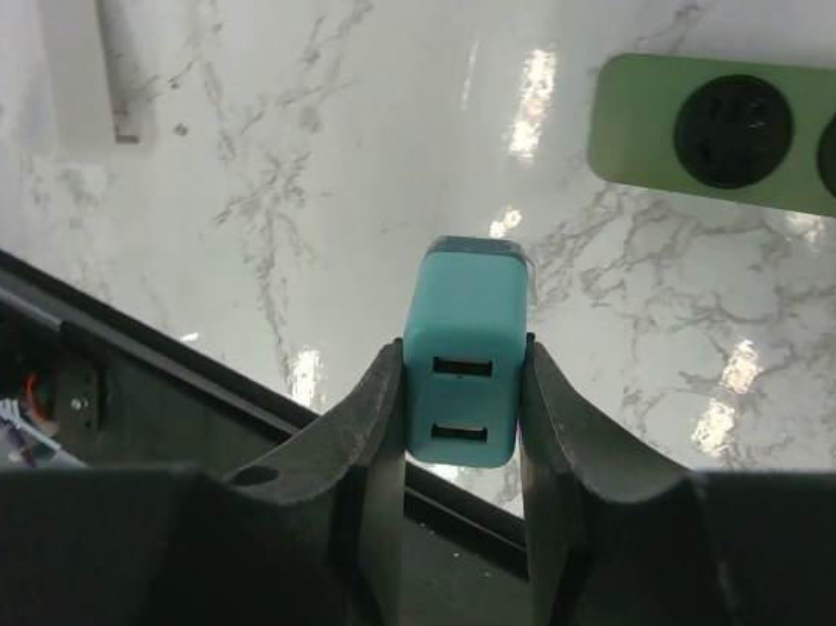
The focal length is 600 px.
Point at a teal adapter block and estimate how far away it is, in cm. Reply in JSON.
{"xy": [465, 349], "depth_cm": 12.6}
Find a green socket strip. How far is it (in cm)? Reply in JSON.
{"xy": [782, 140], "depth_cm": 19.3}
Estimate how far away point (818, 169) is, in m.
0.192
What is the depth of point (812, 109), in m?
0.188
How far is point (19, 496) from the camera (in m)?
0.034
